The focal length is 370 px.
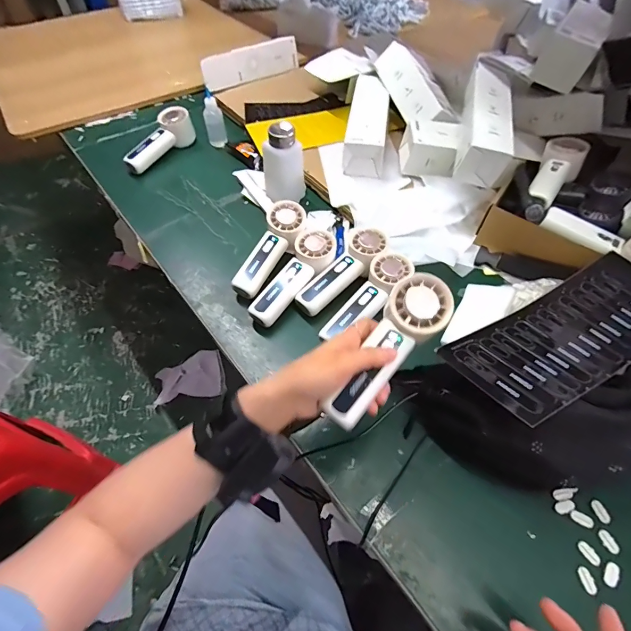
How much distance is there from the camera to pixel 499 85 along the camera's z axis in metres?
0.56

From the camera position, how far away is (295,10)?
102.7 cm

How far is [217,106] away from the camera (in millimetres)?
696

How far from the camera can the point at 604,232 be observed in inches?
19.68

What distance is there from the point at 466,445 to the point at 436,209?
0.39 meters

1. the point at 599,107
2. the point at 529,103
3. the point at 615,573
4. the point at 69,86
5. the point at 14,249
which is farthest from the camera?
the point at 14,249

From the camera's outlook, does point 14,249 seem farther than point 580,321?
Yes

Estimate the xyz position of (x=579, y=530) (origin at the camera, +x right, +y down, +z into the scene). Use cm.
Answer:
(25.8, 21.1, 36.5)

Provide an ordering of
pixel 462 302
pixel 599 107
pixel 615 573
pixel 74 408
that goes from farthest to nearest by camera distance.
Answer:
1. pixel 74 408
2. pixel 599 107
3. pixel 462 302
4. pixel 615 573

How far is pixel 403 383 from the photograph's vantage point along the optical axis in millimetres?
411

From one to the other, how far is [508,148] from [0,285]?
1696 mm

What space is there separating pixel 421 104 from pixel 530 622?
2.358 feet

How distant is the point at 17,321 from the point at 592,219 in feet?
5.45

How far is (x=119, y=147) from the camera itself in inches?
29.85

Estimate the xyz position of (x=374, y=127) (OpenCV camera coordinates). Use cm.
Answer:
(9.7, -31.0, 61.5)

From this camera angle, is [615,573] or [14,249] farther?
[14,249]

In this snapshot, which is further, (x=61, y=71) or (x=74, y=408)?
(x=74, y=408)

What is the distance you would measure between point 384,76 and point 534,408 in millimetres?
660

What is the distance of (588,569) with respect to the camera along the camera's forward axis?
347mm

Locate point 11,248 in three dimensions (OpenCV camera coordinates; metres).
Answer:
(-1.254, -0.275, 1.535)

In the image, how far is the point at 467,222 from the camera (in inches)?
23.69

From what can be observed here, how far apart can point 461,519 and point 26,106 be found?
1.11m

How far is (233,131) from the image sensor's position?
2.396ft
